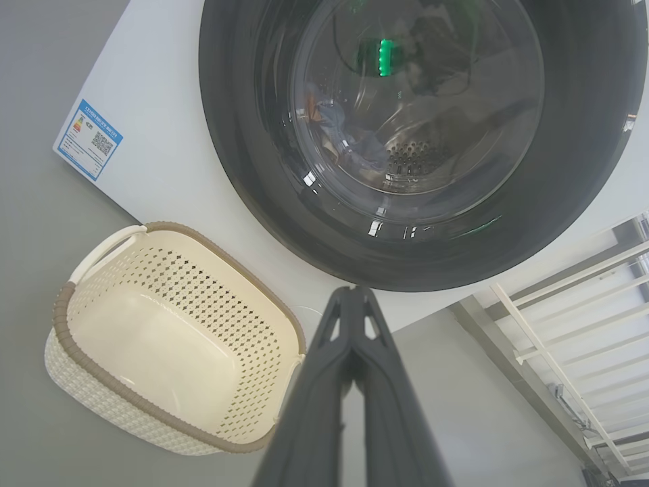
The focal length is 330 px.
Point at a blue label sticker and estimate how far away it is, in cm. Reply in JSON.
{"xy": [89, 143], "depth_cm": 45.3}
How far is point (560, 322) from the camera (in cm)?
176.6
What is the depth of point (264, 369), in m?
0.53
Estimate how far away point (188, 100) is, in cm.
40.5
